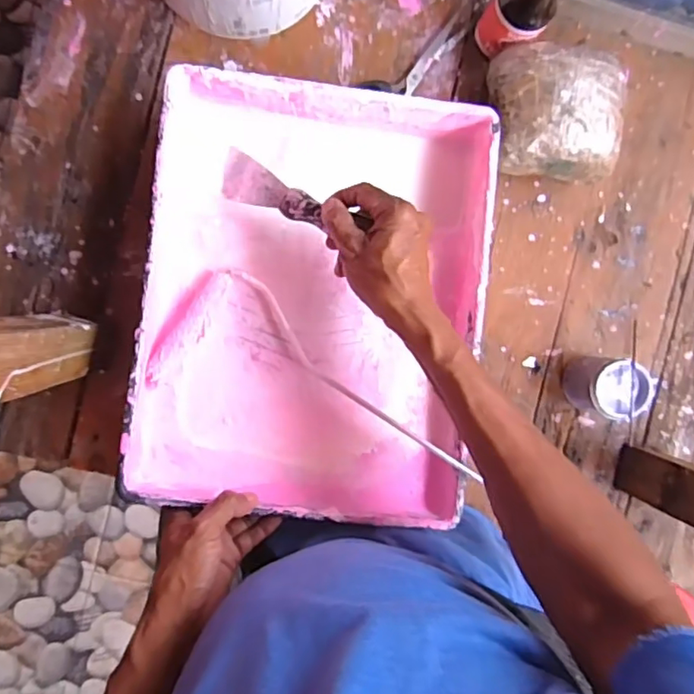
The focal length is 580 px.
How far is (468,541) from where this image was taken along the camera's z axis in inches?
20.18

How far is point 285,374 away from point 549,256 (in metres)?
0.294

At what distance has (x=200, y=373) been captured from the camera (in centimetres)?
48.3

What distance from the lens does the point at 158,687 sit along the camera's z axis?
372 millimetres

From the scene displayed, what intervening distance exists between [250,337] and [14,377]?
0.191 meters

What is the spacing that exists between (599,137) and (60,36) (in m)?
0.500

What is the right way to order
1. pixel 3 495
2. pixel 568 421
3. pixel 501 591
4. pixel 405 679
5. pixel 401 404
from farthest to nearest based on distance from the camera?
pixel 3 495
pixel 568 421
pixel 401 404
pixel 501 591
pixel 405 679

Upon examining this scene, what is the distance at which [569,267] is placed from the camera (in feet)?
1.925

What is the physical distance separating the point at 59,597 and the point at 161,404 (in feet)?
3.514

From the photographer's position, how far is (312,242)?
51.1 centimetres

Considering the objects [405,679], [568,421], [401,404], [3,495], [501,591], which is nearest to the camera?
[405,679]

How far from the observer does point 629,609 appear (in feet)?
1.048

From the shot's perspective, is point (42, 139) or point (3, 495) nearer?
point (42, 139)

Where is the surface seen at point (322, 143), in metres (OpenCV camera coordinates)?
(-0.023, -0.188, 0.529)

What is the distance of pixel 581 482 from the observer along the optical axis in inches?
14.05

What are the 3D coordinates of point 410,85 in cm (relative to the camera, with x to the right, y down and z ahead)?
(6.1, -25.4, 55.5)

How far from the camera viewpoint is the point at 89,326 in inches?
18.25

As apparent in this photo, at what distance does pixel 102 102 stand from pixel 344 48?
0.775ft

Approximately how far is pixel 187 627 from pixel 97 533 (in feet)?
3.341

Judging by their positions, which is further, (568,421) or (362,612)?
(568,421)

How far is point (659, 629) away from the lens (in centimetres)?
31.0

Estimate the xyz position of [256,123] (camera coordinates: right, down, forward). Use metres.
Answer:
(-0.081, -0.200, 0.511)
